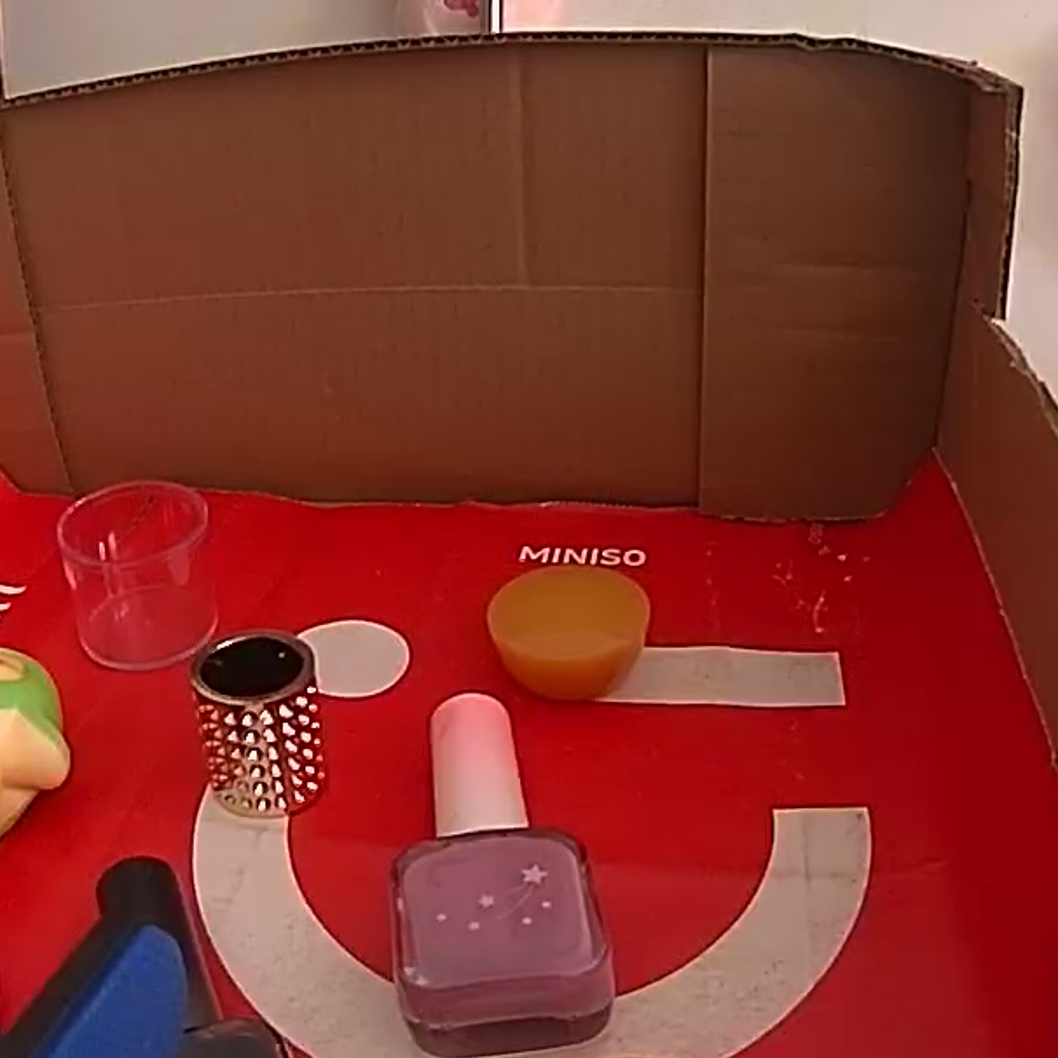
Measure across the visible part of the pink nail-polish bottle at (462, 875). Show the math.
Physical span: about 3.2 cm
Endpoints: (393, 883), (586, 862)
Apparent span = sqrt((586 - 393)^2 + (883 - 862)^2) = 194 px
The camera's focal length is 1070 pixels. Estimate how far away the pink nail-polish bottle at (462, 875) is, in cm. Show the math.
Depth = focal length * physical span / apparent span = 1070 * 3.2 / 194 = 17.6 cm
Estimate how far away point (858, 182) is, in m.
0.254
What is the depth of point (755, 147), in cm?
25.1
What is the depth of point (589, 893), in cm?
17.1
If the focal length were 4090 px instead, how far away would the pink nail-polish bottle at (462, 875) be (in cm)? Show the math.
Depth = focal length * physical span / apparent span = 4090 * 3.2 / 194 = 67.5 cm
